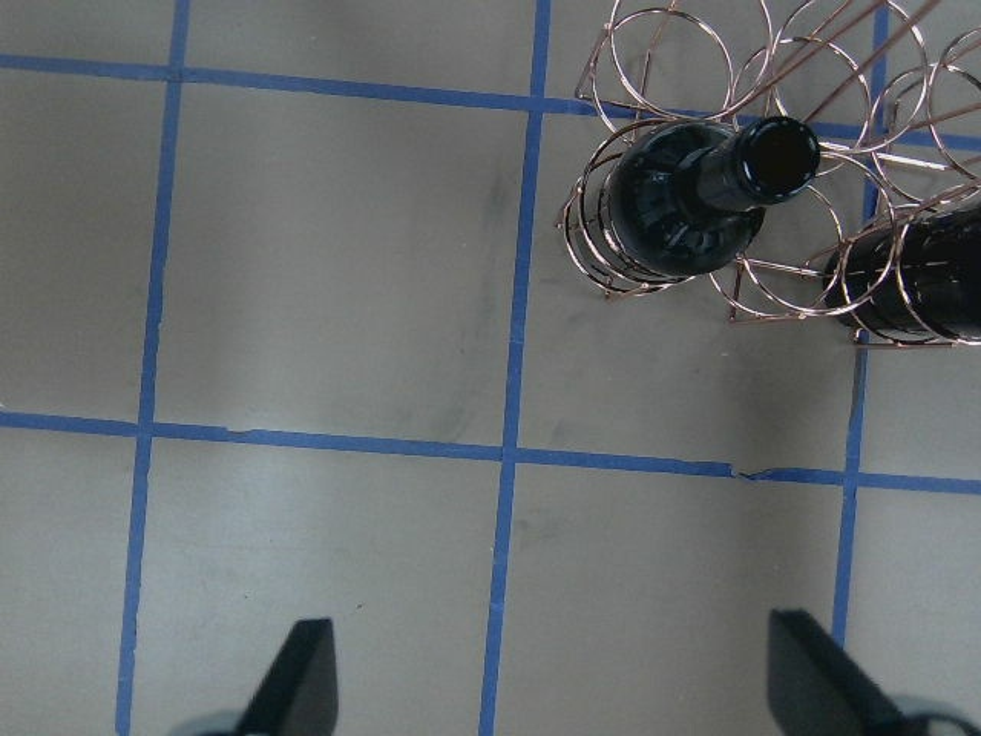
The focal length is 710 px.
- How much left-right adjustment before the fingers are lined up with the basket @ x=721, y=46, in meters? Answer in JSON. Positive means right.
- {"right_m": 0.134}
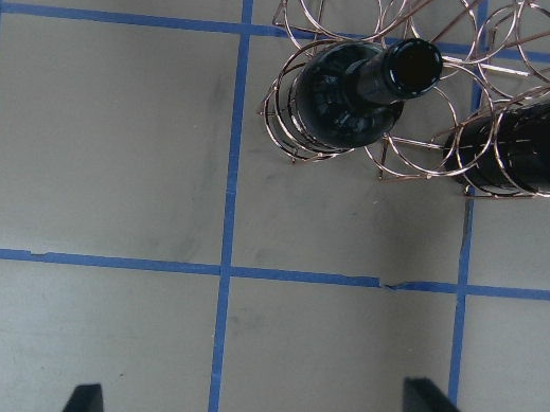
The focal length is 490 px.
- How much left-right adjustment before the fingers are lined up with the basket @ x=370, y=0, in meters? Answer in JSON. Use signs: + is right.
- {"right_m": 0.141}
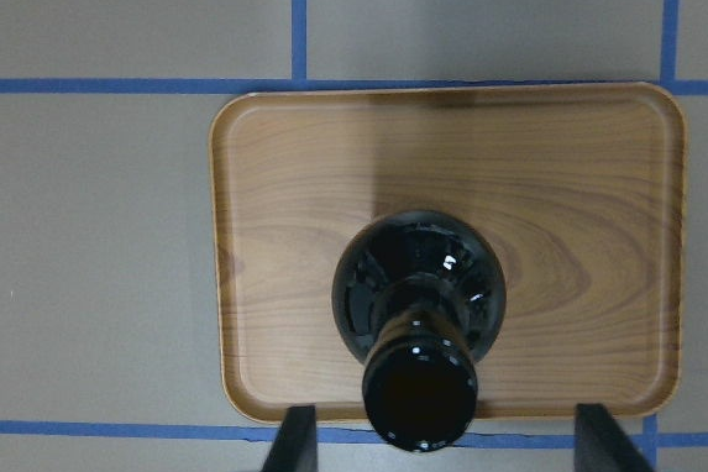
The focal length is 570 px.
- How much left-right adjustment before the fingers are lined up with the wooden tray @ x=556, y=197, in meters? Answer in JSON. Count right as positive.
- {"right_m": 0.093}
